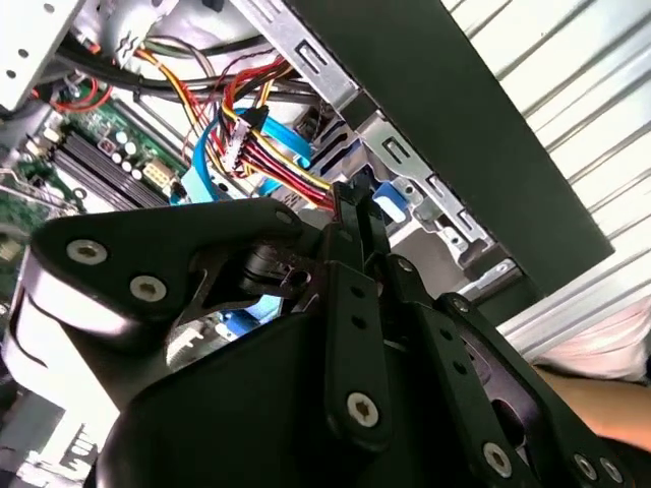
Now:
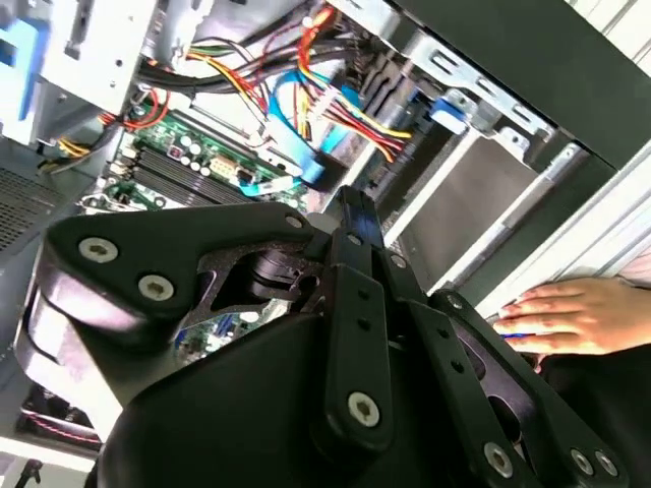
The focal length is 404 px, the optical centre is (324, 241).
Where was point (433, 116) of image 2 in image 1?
[375, 198]
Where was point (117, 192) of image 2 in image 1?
[31, 172]
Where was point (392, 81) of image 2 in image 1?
[347, 140]
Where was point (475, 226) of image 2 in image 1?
hidden
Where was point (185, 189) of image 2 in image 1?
[111, 187]
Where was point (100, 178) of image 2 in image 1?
[14, 150]
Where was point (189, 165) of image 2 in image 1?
[120, 163]
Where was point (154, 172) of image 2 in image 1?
[79, 160]
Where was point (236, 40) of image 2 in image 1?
[199, 47]
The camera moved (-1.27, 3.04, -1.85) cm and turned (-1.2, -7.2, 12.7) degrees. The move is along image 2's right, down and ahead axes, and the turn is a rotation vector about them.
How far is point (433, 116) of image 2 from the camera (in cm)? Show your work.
Match in image 1: (375, 198)
Lens distortion: small
With the camera's turn undone = (375, 198) rotated by (1.2, 7.2, -12.7) degrees = (415, 172)
Parallax in y = 172 - 116 = 56 px
Pixels from centre = 172 - 241 = -69 px
Depth = (focal length × move down - pixels from centre × move ahead) / parallax = (404 × 3.04 - (-69) × (-1.85)) / 56 = (1228.16 - 127.65) / 56 = 1100.51 / 56 = 19.7 cm
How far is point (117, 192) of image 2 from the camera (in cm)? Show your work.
Match in image 1: (31, 172)
Lens distortion: small
With the camera's turn undone = (31, 172) rotated by (1.2, 7.2, -12.7) degrees = (94, 225)
Parallax in y = 225 - 192 = 33 px
Pixels from centre = 225 - 241 = -16 px
Depth = (focal length × move down - pixels from centre × move ahead) / parallax = (404 × 3.04 - (-16) × (-1.85)) / 33 = (1228.16 - 29.6) / 33 = 1198.56 / 33 = 36.3 cm
